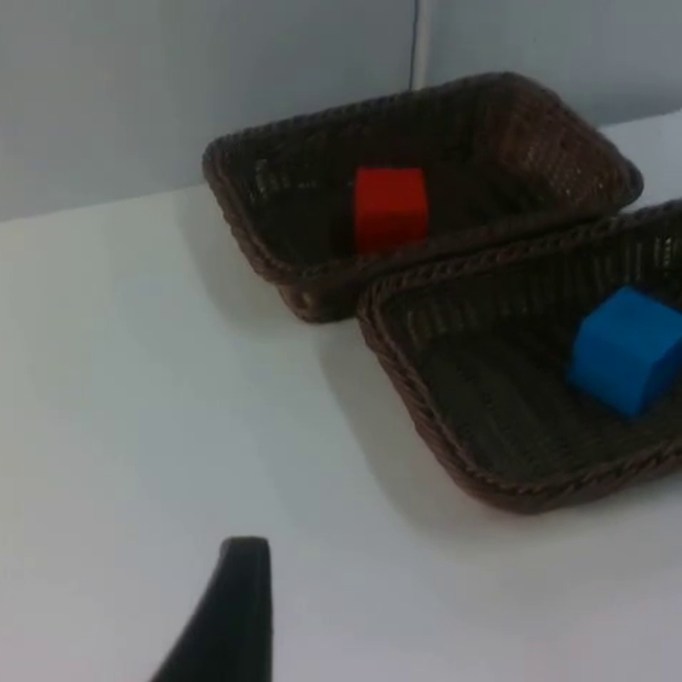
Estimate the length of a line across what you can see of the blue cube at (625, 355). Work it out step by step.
Real span ≈ 6.9 cm
Edges: (599, 400), (658, 302)
Apparent span = sqrt((658 - 599)^2 + (400 - 302)^2) = 114 px
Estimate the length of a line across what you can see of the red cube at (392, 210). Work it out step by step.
Real span ≈ 5.1 cm
Edges: (355, 210), (428, 210)
Apparent span = 428 - 355 = 73 px
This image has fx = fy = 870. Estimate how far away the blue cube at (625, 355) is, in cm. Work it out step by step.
Distance from the camera = focal length * real span / apparent span = 870 * 6.9 / 114 = 52.7 cm
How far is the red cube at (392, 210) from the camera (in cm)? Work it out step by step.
Distance from the camera = focal length * real span / apparent span = 870 * 5.1 / 73 = 60.8 cm
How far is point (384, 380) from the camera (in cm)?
60.1
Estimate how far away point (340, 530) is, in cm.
52.0
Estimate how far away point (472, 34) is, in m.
0.737
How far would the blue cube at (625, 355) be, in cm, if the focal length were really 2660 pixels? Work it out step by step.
Distance from the camera = focal length * real span / apparent span = 2660 * 6.9 / 114 = 161.0 cm
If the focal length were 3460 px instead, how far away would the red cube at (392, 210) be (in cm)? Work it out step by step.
Distance from the camera = focal length * real span / apparent span = 3460 * 5.1 / 73 = 241.7 cm
